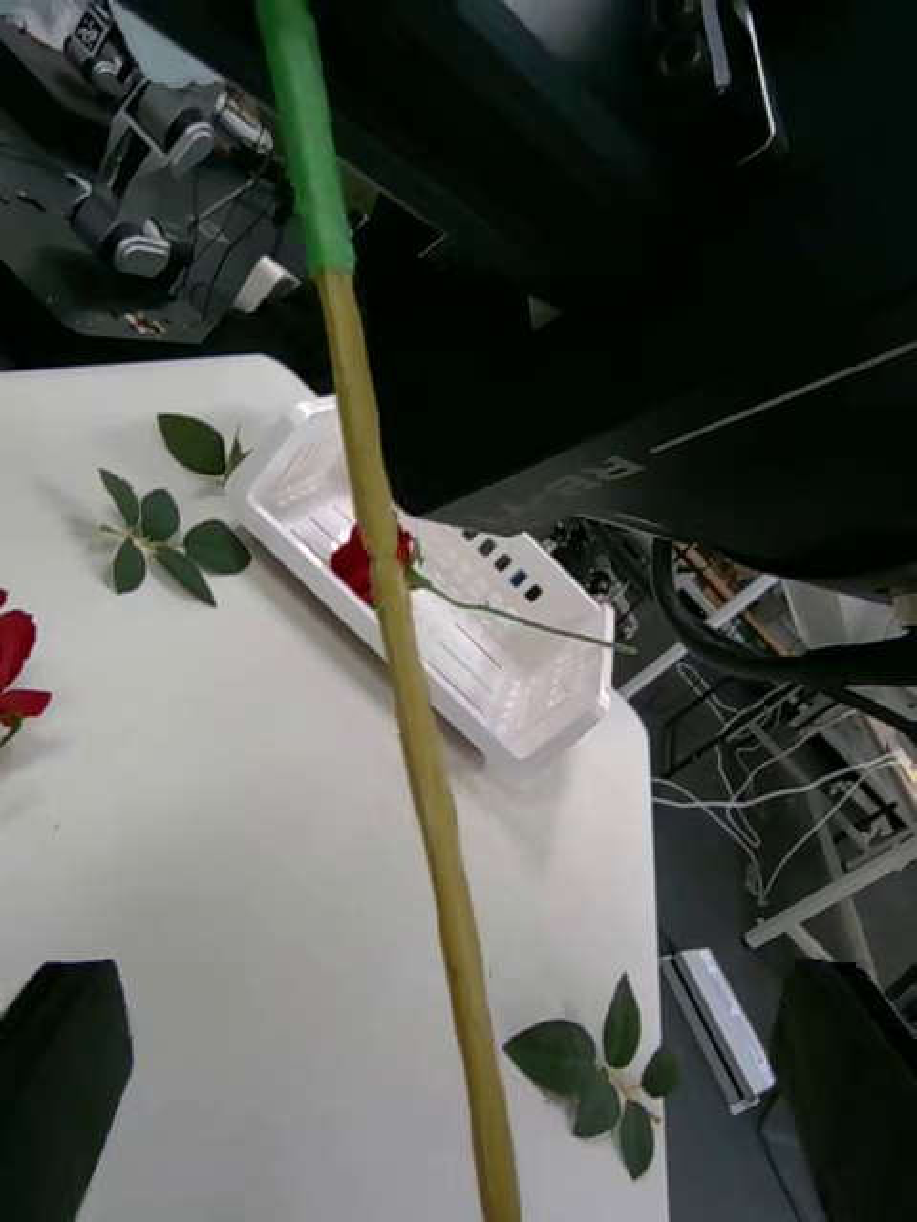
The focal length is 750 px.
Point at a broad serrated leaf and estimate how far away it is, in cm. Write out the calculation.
Position in the image: (558, 1054)
Endpoints: (530, 1028), (584, 1082)
Size in pixels = √((584 − 530)² + (1082 − 1028)²) = 76 px
True size ≈ 5.2 cm
Depth = focal length × true size ÷ size in pixels = 750 × 5.2 ÷ 76 = 51.3 cm
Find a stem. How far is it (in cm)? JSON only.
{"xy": [425, 583], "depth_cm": 72.9}
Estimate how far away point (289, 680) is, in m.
0.565
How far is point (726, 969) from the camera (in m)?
2.366
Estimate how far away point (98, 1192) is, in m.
0.278
